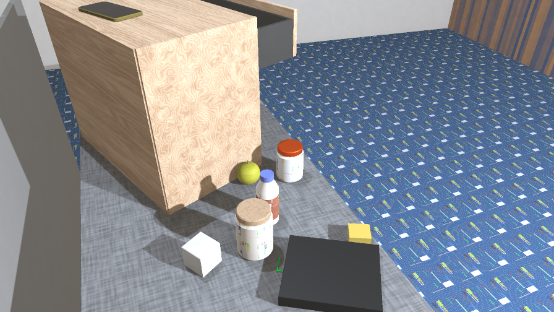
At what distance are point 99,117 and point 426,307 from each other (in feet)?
2.86

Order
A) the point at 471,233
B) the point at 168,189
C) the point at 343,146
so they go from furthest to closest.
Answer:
the point at 343,146 → the point at 471,233 → the point at 168,189

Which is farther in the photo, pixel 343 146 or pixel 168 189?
pixel 343 146

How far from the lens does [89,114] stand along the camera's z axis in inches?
43.02

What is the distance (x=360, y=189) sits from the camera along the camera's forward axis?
2257 millimetres

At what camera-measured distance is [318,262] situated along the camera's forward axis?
31.58 inches

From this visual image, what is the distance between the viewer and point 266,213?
79.5 centimetres

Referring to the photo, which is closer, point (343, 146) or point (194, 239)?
point (194, 239)

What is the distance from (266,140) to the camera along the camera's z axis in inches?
48.27

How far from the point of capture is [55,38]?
1043mm

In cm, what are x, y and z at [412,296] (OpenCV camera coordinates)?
(25.3, 26.4, 76.6)

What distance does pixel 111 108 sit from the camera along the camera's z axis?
0.95 meters

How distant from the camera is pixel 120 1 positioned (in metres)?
1.02

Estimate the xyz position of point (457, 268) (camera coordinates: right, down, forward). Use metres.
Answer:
(0.796, 0.494, 1.797)

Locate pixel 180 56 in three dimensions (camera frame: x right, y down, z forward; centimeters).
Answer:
(-18.9, -19.5, 80.3)

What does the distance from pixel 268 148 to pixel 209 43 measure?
1.382ft

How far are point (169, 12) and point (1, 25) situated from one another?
2.520 feet

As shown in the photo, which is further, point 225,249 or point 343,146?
point 343,146

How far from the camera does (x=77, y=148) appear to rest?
260.9 cm

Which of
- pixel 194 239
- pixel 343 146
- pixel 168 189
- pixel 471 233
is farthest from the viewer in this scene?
pixel 343 146

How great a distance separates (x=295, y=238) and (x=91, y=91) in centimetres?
61.5

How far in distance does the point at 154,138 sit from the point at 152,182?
150mm

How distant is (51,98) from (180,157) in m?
1.31
